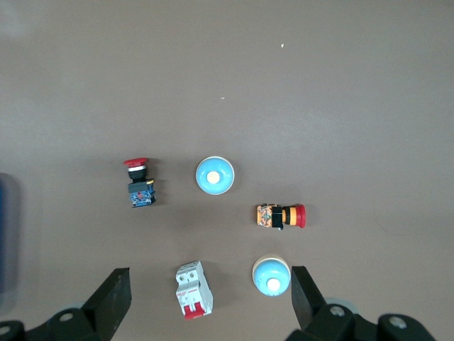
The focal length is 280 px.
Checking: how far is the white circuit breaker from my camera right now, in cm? 41.8
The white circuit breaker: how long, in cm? 8.4
